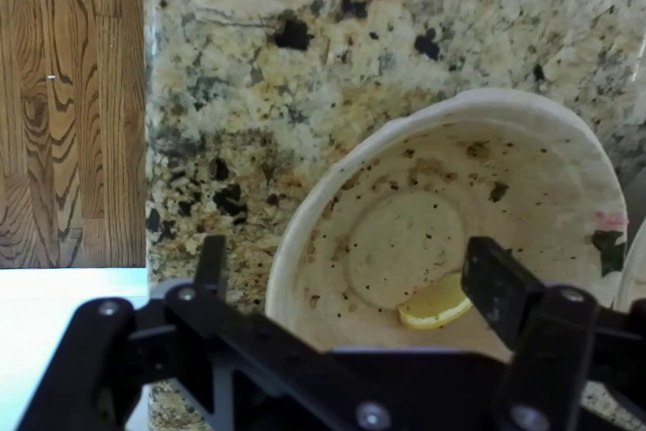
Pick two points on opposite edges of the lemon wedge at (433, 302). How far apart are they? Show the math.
Real size ≈ 2.7 cm
Opposite edges: (425, 287), (445, 324)
Size in pixels = √((445 - 425)² + (324 - 287)²) = 42 px
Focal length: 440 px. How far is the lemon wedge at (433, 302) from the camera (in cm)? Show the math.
Depth = focal length × real size / size in pixels = 440 × 2.7 / 42 = 28.3 cm
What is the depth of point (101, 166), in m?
1.120
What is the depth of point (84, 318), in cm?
10.4
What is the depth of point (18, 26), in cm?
99.0
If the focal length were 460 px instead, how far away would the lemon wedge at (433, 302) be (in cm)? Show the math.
Depth = focal length × real size / size in pixels = 460 × 2.7 / 42 = 29.6 cm
